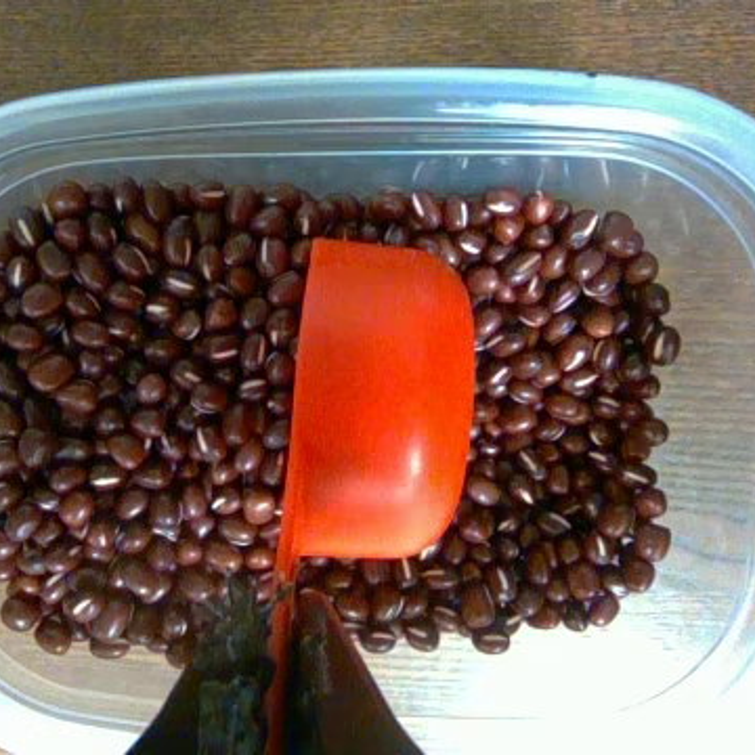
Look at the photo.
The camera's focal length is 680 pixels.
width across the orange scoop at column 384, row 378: 2.9 centimeters
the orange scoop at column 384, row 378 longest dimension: 5.2 centimeters
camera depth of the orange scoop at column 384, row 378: 10.6 centimeters
